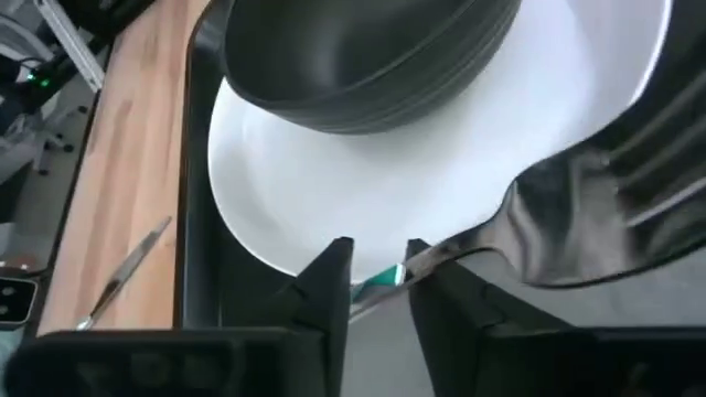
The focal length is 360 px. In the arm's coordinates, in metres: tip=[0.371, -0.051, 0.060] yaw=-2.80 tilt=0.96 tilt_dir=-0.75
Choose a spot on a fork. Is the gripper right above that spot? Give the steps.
Fork: pixel (574, 222)
Where the gripper would land: (453, 291)
Offset right in the picture ≈ 0.051 m
Offset up in the picture ≈ 0.003 m
Picture right, in the arm's axes = (cos(yaw), sin(yaw)) = (cos(-2.80), sin(-2.80)) = (-0.942, -0.335)
Picture up, in the arm's axes = (-sin(yaw), cos(yaw)) = (0.335, -0.942)
Move = offset right × picture right + offset up × picture up = 0.051 × (-0.942, -0.335) + 0.003 × (0.335, -0.942) = (-0.047, -0.020) m
Goal = tip + move = (0.371, -0.051) + (-0.047, -0.020) = (0.324, -0.071) m
Distance to move = √((-0.047)² + (-0.020)²) = 0.051 m
Lined up (within 0.02 m)? 0.051 ≥ 0.02, so no
